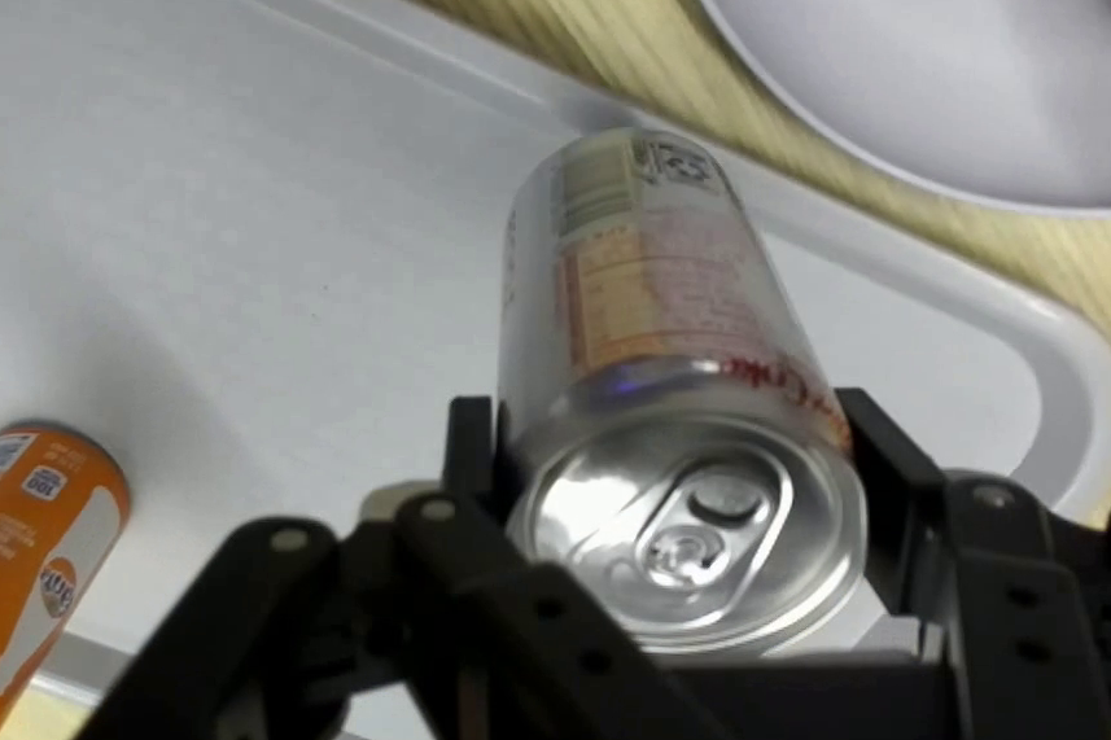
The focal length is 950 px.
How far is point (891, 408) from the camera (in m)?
0.302
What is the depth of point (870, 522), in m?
0.145
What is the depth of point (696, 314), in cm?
14.8
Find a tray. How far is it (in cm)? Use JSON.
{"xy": [132, 143], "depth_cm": 28.2}
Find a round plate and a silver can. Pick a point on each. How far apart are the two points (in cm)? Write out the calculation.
Round plate: at (917, 7), depth ≈ 24.5 cm
Silver can: at (674, 430), depth ≈ 13.5 cm
Difference across the image ≈ 13.1 cm
Depth difference = 24.5 − 13.5 = 11.0 cm
Total distance = √(difference across the image² + depth difference²) = √(13.1² + 11.0²) = 17.1 cm
